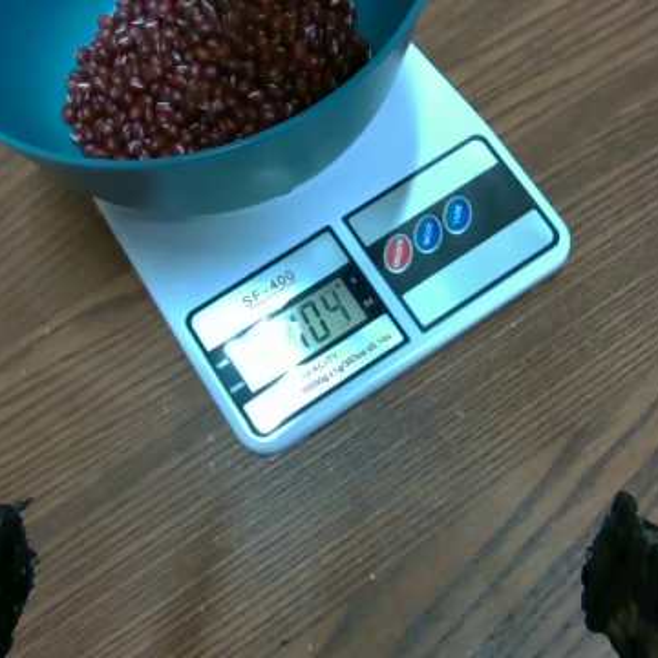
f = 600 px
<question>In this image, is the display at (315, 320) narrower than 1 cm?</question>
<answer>nope</answer>
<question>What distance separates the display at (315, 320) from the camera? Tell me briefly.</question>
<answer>The display at (315, 320) lies at roughly 22.8 cm from the camera.</answer>
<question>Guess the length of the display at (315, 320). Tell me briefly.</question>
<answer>Along its longest axis, the display at (315, 320) measures 5.2 cm.</answer>
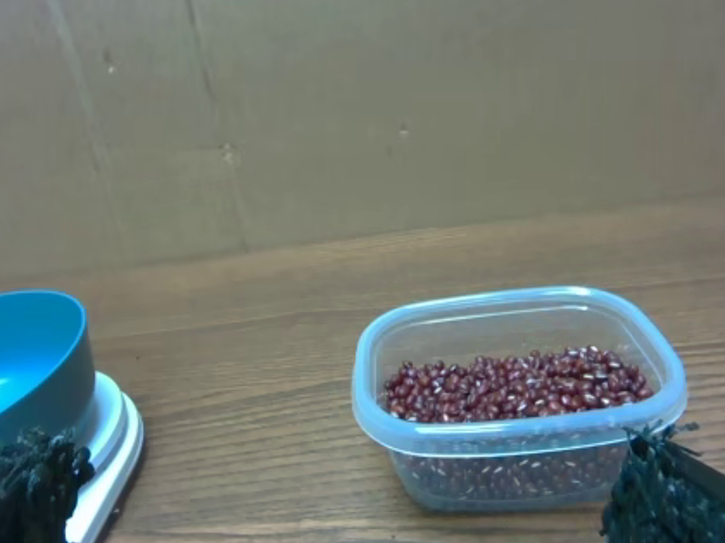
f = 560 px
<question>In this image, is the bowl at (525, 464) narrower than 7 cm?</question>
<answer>nope</answer>
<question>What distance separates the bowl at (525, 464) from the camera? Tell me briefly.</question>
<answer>The bowl at (525, 464) lies at roughly 25.9 cm from the camera.</answer>
